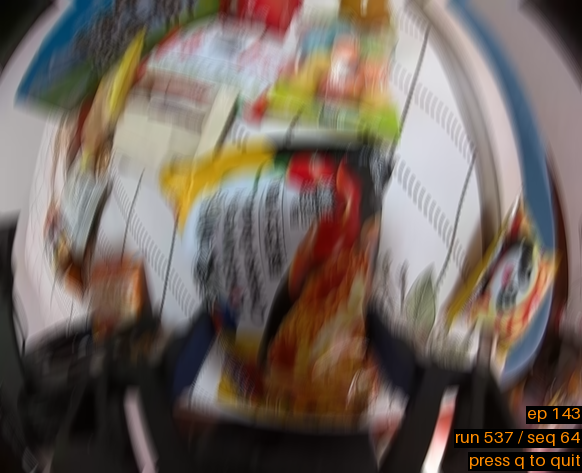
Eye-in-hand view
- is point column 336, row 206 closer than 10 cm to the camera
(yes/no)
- Yes
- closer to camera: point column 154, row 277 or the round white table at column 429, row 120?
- The round white table at column 429, row 120, it seems.
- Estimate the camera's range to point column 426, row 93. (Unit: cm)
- It's 10.0 cm away.
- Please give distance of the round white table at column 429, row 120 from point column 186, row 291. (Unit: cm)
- They're about 18.3 cm apart.
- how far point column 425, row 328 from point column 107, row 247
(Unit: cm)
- About 23.2 cm.
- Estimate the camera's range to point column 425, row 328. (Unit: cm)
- Approximately 11.0 cm.
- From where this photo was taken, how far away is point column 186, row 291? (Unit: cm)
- The depth is 12.6 cm.
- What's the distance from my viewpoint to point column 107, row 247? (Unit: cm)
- It's roughly 13.6 cm from the lens.
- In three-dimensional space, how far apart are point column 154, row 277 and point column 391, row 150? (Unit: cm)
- Estimated: 16.3 cm.
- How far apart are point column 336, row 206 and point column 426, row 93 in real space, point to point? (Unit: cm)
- Around 11.0 cm, point to point.
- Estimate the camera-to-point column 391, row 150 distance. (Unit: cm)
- That's 10.8 cm.
